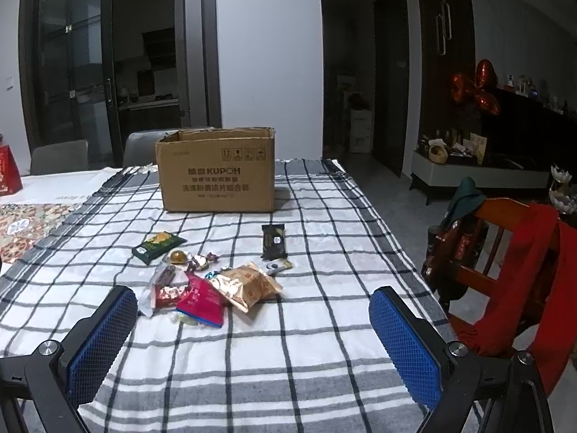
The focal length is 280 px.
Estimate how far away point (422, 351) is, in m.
0.065
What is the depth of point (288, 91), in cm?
151.7
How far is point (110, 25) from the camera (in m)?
1.416
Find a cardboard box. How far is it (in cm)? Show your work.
Pixel: (216, 175)
Opposite edges: (158, 170), (274, 170)
Size in the image = 274 - 158 = 116 px
Actual size: about 23.2 cm
Depth = focal length * actual size / size in the image = 280 * 23.2 / 116 = 56.0 cm
